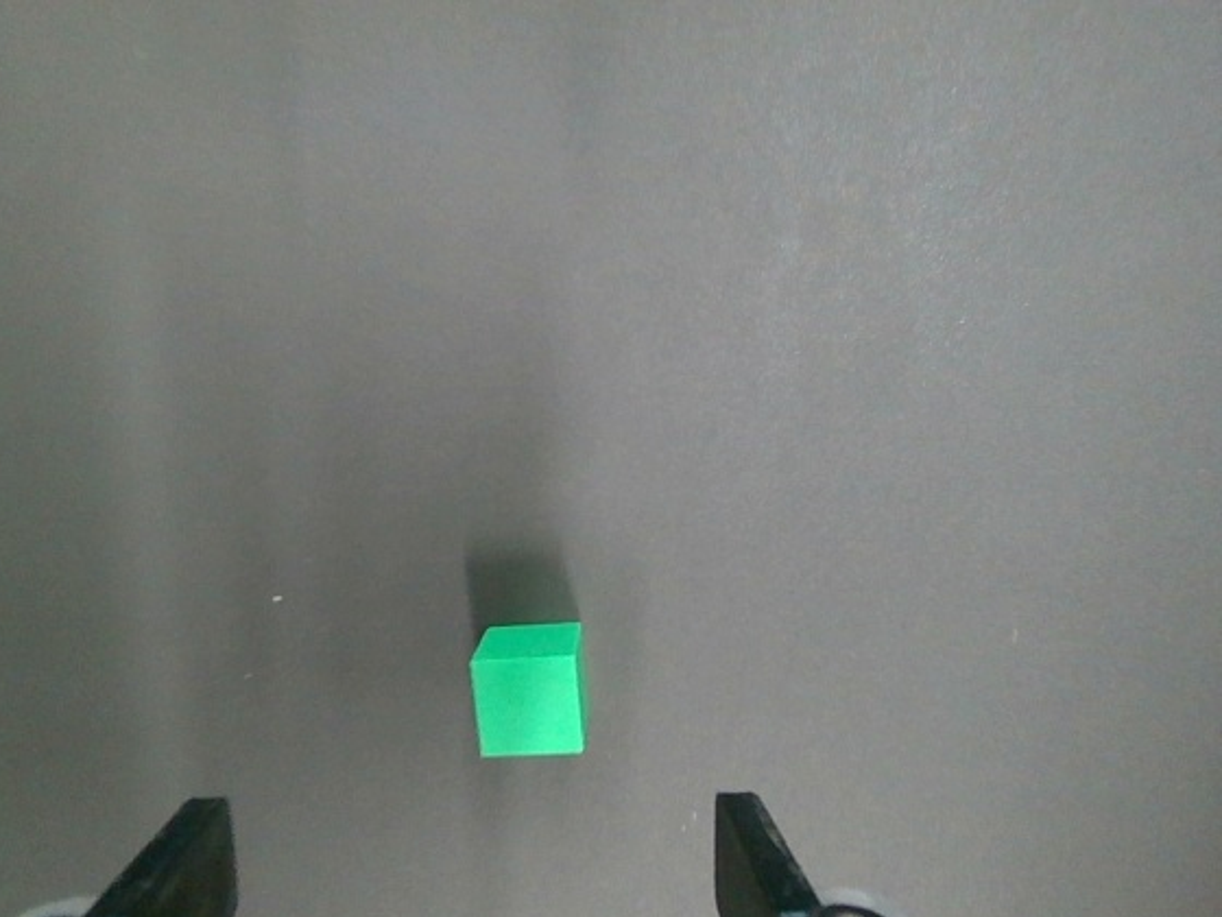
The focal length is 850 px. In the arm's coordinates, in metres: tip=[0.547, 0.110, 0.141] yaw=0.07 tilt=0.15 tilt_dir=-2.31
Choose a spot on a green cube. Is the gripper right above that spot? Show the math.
Green cube: pixel (526, 667)
Going straight down, the gripper lands at: (538, 654)
Error right in the image ≈ -0.003 m
Error up in the image ≈ -0.005 m
Image right, in the arm's axes = (cos(yaw), sin(yaw)) = (cos(0.07), sin(0.07)) = (0.998, 0.070)
Image up, in the arm's axes = (-sin(yaw), cos(yaw)) = (-0.070, 0.998)
Move = error right * image right + error up * image up = -0.003 * (0.998, 0.070) + (-0.005) * (-0.070, 0.998) = (-0.003, -0.005) m
Target = tip + move = (0.547, 0.110) + (-0.003, -0.005) = (0.544, 0.105) m
Length of the move = sqrt((-0.003)^2 + (-0.005)^2) = 0.006 m
Lined up (within 0.02 m)? 0.006 < 0.02, so yes
